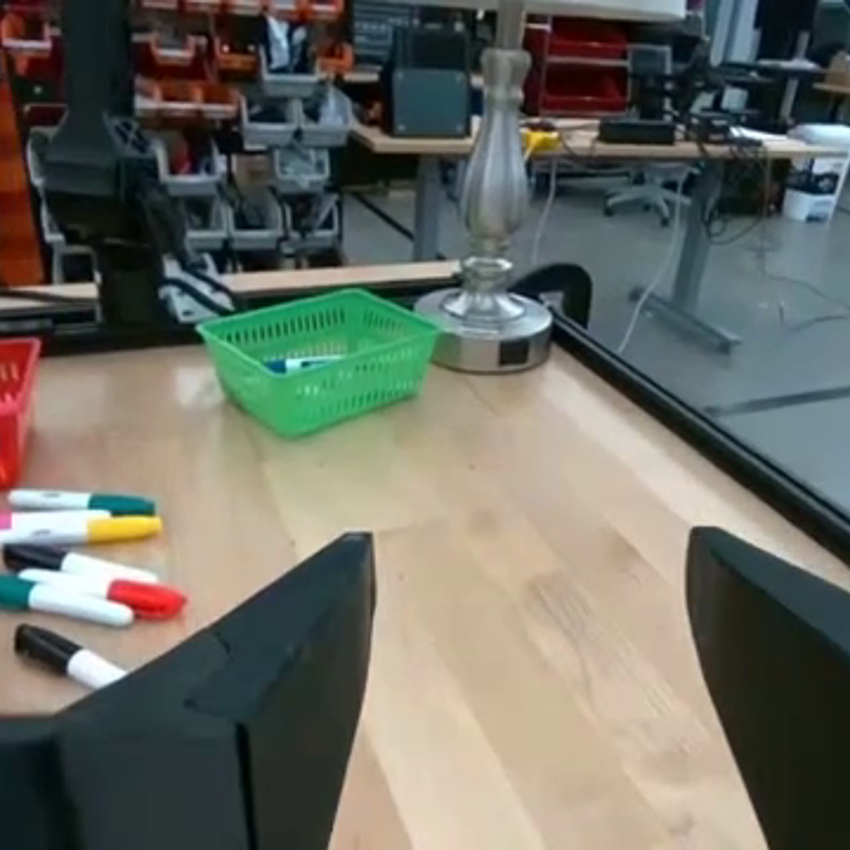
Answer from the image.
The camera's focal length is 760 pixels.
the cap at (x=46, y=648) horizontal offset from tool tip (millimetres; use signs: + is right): -191
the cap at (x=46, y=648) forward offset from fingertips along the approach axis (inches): 7.3
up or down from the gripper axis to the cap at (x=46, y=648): down
